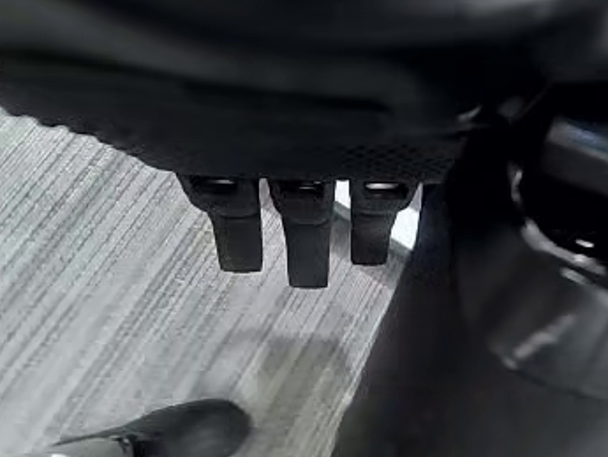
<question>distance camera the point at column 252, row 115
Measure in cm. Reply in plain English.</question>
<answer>The depth at the point at column 252, row 115 is 6.4 cm.</answer>
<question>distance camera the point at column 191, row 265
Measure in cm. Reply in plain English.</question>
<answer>The depth at the point at column 191, row 265 is 61.2 cm.</answer>
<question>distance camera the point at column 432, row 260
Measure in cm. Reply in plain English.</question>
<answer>The depth at the point at column 432, row 260 is 7.3 cm.</answer>
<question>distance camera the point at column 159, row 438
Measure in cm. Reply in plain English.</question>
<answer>The depth at the point at column 159, row 438 is 49.2 cm.</answer>
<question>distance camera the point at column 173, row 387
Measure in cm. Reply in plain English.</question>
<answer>The depth at the point at column 173, row 387 is 57.2 cm.</answer>
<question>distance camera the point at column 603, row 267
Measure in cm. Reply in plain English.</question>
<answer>The depth at the point at column 603, row 267 is 5.8 cm.</answer>
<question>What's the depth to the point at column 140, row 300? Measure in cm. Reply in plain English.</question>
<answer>Seen from the camera, the point at column 140, row 300 lies at a depth of 59.4 cm.</answer>
